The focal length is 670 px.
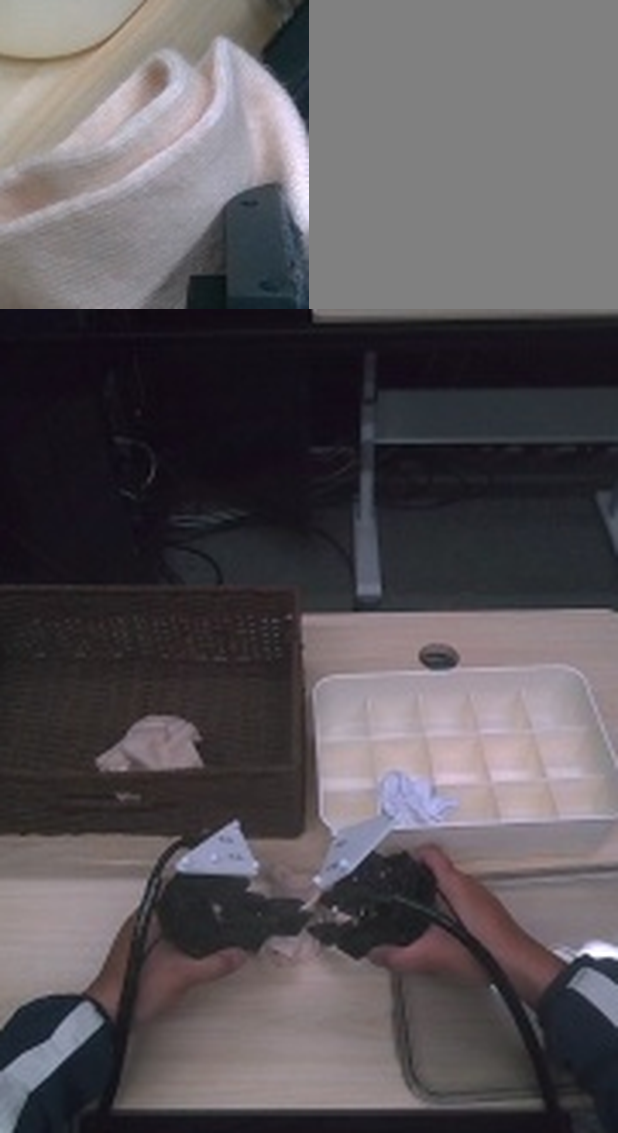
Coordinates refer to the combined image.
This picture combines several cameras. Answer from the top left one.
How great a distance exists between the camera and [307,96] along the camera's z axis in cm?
11.9

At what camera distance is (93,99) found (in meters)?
0.159

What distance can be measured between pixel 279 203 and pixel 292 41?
42 millimetres

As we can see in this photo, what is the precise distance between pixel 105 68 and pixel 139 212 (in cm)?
8.9

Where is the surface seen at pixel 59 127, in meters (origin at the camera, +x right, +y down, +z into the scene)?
(-0.020, -0.006, 0.153)

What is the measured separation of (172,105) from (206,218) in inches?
0.59

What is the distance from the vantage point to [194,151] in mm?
82

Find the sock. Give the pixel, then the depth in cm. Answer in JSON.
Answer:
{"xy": [93, 215], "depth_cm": 8.0}

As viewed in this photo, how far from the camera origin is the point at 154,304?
0.086 metres

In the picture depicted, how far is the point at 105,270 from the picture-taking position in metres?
0.083

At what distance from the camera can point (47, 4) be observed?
147mm

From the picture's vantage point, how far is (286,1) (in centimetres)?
18.2

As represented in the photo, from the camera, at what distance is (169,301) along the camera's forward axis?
0.284 feet

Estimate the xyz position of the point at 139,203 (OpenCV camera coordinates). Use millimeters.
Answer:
(-2, 6, 80)
